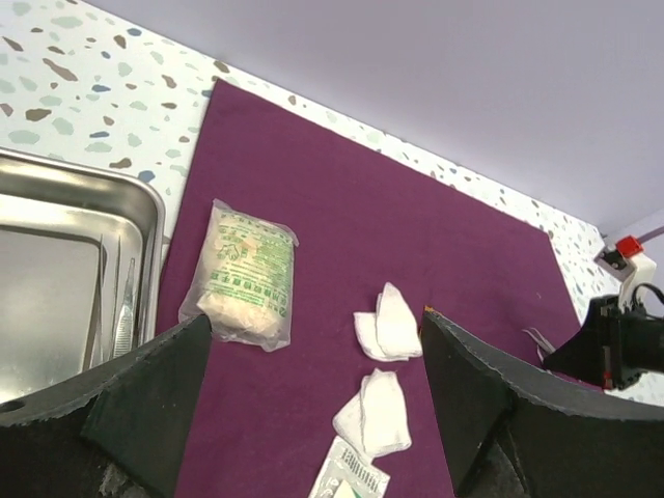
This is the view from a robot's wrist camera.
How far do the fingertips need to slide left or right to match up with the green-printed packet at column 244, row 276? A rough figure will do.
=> Probably 7 cm to the left.
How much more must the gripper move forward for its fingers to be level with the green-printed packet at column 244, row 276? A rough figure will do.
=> I'd say 12 cm.
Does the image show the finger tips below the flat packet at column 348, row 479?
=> No.
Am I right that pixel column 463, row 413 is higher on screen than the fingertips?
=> No.
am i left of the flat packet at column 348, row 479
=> yes
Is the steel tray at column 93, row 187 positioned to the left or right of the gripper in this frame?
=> Left, as far as I can tell.
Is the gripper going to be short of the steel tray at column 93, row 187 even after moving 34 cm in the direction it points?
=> no
